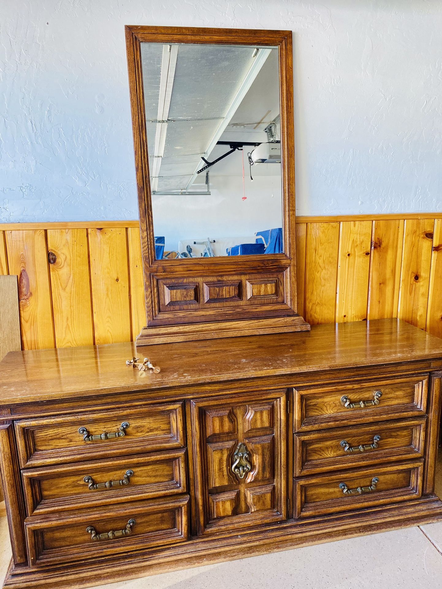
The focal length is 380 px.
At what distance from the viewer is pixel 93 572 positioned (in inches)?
52.0

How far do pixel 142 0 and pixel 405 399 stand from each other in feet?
6.22

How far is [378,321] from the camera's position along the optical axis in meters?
1.88

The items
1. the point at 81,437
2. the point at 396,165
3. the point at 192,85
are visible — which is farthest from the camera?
the point at 396,165

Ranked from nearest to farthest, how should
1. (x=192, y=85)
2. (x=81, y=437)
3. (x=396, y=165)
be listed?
(x=81, y=437) → (x=192, y=85) → (x=396, y=165)

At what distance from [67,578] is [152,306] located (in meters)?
1.00

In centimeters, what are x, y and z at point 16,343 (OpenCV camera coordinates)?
(-88, 21, 164)

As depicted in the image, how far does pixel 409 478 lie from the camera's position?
61.4 inches

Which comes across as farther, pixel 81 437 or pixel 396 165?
pixel 396 165

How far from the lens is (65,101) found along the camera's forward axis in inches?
60.5

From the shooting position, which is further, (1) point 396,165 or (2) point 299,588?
(1) point 396,165

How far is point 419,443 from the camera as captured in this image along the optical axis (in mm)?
1525

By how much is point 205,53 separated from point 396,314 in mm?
1504

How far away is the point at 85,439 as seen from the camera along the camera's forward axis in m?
1.28

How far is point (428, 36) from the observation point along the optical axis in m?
1.76

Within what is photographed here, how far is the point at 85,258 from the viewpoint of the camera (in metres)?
1.64

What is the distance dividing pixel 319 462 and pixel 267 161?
125 cm

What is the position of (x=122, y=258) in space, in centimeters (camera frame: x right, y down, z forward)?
(-43, -16, 167)

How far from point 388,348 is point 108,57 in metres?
1.61

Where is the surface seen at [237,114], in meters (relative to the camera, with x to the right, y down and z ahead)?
(0.07, -0.75, 1.59)

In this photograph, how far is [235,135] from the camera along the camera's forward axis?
1.59 metres

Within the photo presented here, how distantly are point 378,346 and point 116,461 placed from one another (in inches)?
42.5

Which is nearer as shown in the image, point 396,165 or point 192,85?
point 192,85
